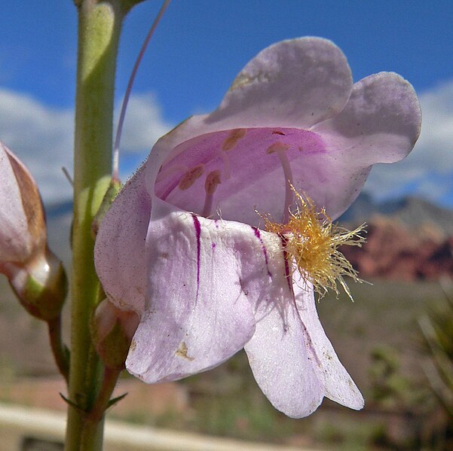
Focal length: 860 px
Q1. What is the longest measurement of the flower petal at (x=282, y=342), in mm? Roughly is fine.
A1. 15 mm.

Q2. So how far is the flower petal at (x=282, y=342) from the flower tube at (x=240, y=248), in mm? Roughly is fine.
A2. 8 mm.

